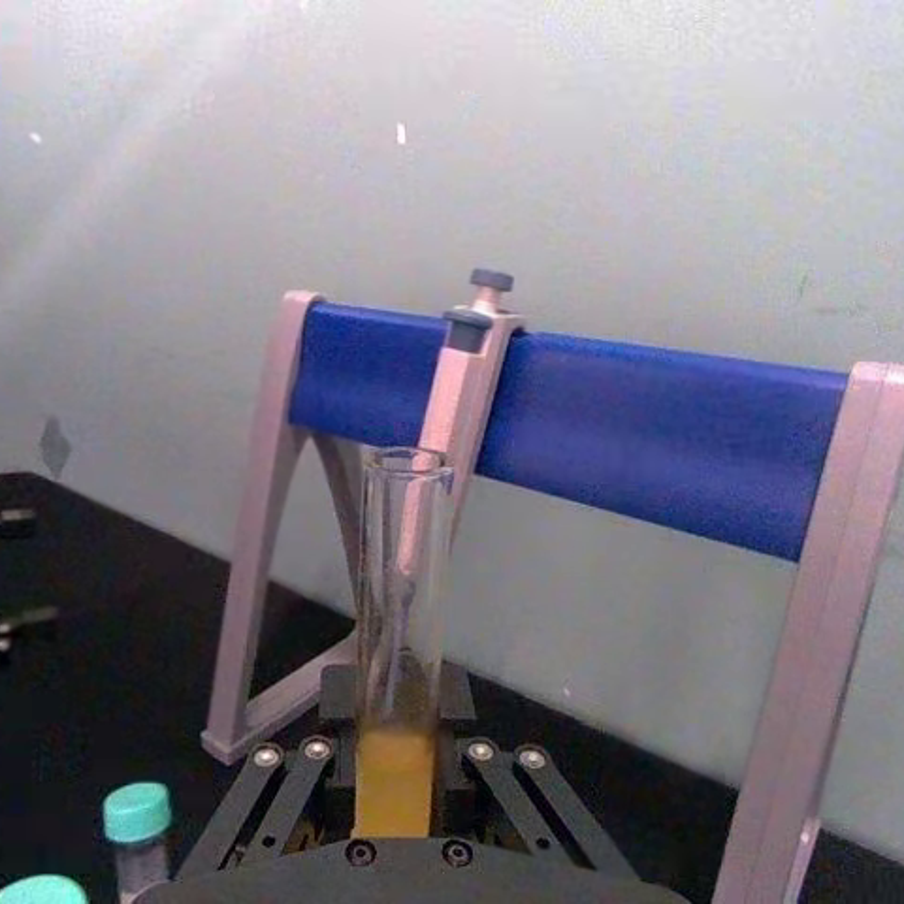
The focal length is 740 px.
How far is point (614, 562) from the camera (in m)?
0.442
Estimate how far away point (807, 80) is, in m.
0.324
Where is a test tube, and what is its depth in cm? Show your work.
Pixel: (407, 481)
Endpoints: (360, 640), (441, 644)
Apparent size = √((441 - 360)² + (644 - 640)²) = 81 px
True size ≈ 1.5 cm
Distance from the camera = focal length · true size / apparent size = 740 · 1.5 / 81 = 13.7 cm
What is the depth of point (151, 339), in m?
0.689
